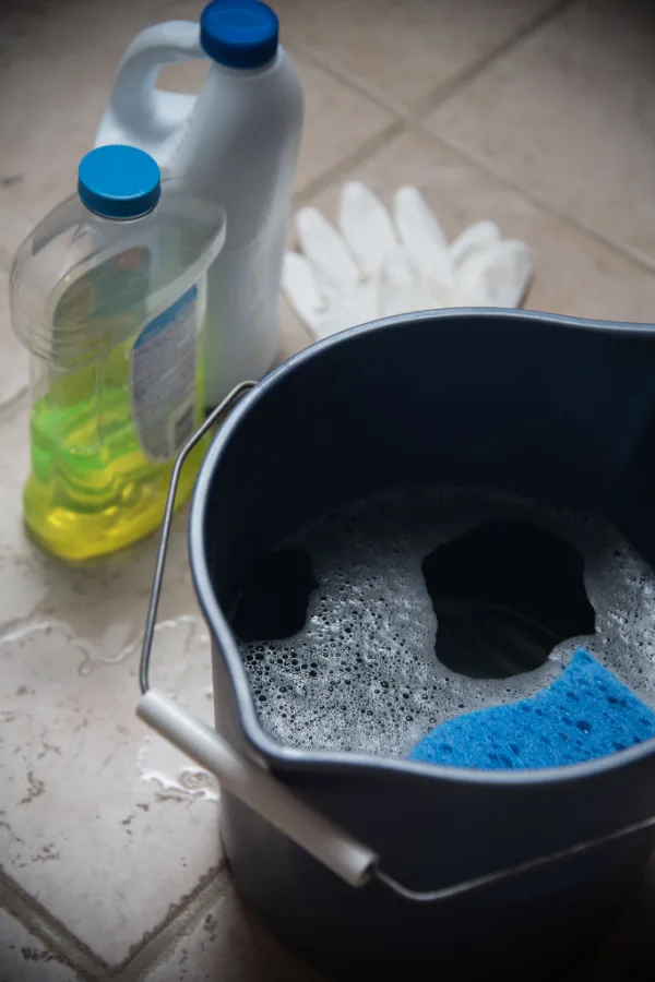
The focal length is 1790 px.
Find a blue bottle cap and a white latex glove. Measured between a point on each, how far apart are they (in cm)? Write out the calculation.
Blue bottle cap: at (119, 181), depth: about 94.2 cm
White latex glove: at (395, 262), depth: about 119.1 cm
Gap in the image plane: about 15.5 cm
Depth gap = 119.1 - 94.2 = 24.9 cm
Straight-line distance = sqrt(gap in the image plane^2 + depth gap^2) = sqrt(15.5^2 + 24.9^2) = 29.3 cm
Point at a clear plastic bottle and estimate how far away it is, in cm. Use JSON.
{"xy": [111, 349], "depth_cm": 100.0}
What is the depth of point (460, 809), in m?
0.753
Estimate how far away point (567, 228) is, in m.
1.245
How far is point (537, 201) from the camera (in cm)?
126.0
